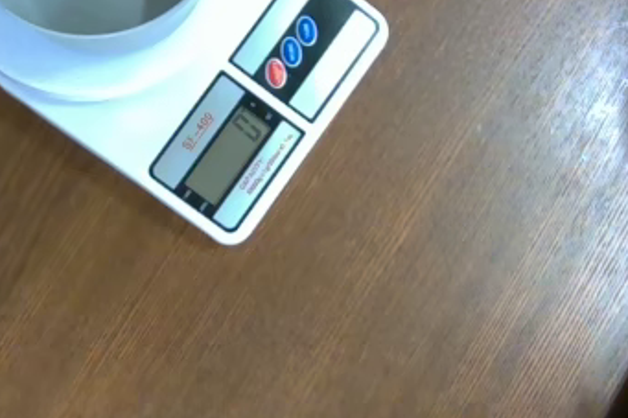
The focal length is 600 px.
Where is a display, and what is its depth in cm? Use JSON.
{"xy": [220, 164], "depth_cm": 31.4}
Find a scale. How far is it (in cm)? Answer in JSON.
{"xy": [203, 109], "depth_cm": 31.3}
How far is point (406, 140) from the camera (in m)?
0.34
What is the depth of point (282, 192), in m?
0.33
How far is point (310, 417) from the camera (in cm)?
32.1
